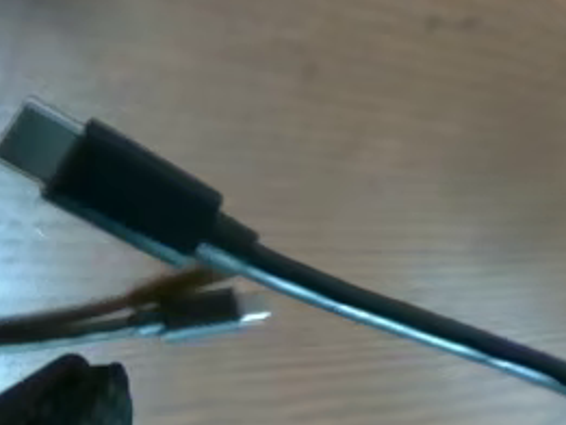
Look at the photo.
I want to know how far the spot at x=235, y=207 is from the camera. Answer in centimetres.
18.3 centimetres
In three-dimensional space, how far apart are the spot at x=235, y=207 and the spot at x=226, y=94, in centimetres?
3.2 centimetres
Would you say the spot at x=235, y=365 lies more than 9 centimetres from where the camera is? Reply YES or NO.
YES
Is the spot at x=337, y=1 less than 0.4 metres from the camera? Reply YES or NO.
YES
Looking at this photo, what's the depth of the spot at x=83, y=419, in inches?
3.8 inches
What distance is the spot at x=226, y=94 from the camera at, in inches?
6.5 inches
